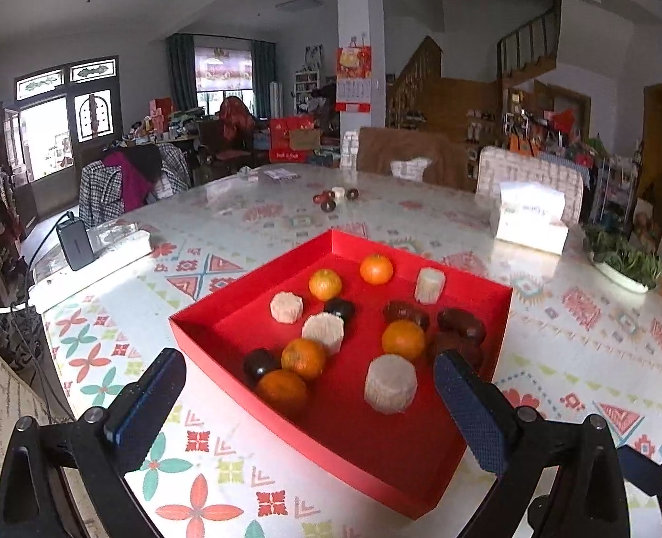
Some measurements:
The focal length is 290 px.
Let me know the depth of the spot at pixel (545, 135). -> 2.15 metres.
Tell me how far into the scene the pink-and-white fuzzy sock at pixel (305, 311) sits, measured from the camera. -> No pink-and-white fuzzy sock in this image.
